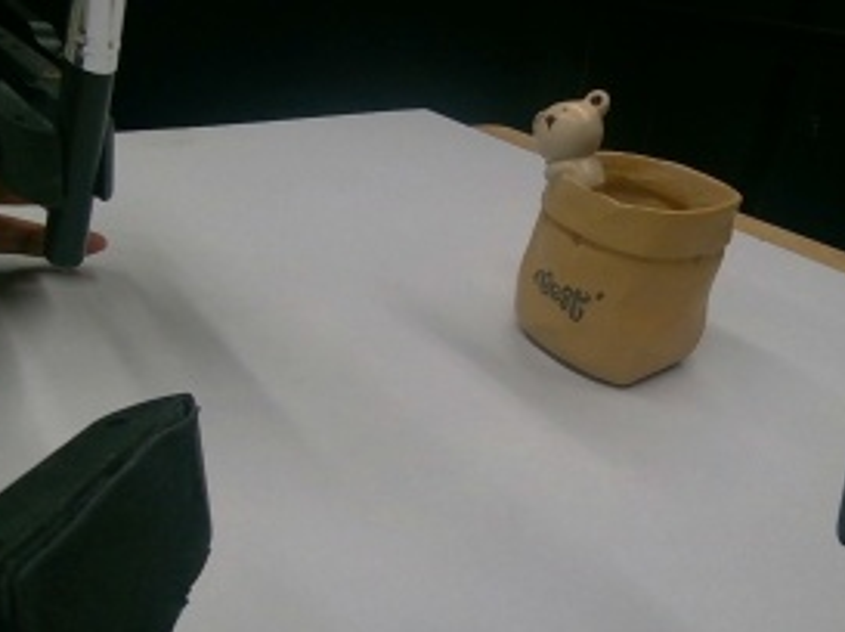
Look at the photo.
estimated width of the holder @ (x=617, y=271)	0.075 meters
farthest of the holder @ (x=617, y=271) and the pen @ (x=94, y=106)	the holder
